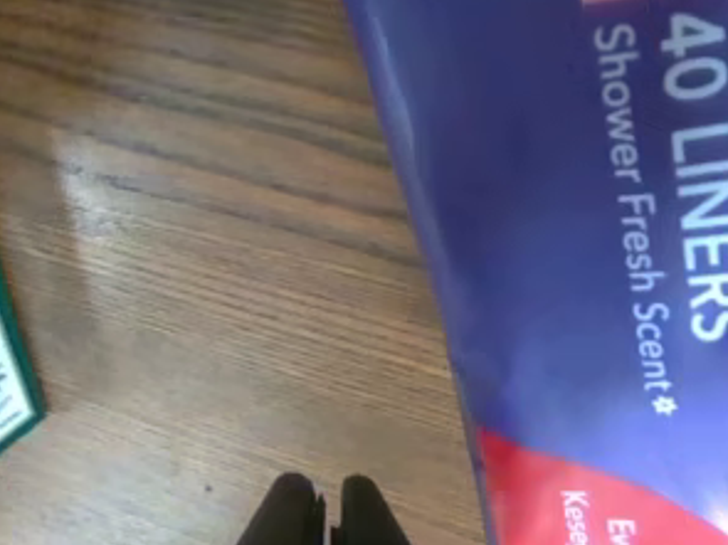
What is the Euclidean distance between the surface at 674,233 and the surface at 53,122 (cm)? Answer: 13.4 centimetres
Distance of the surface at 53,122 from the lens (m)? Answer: 0.163 metres
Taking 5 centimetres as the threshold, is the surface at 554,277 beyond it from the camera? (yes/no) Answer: yes
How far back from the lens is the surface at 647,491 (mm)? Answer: 85 millimetres
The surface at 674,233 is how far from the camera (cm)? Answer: 7.0 centimetres
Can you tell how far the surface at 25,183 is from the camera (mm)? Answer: 176 millimetres
